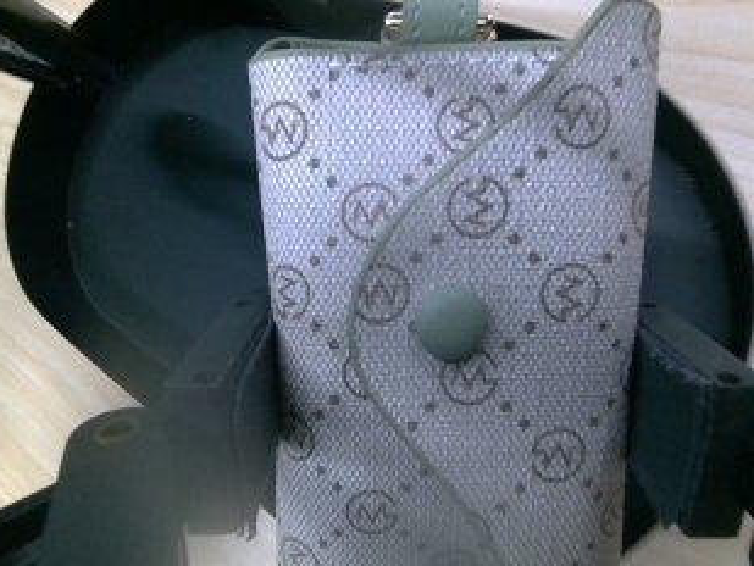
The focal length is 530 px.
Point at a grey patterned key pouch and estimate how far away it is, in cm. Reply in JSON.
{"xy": [455, 152], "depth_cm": 7.2}
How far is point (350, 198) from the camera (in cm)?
7.4
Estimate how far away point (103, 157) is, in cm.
25.3
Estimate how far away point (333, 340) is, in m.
0.079
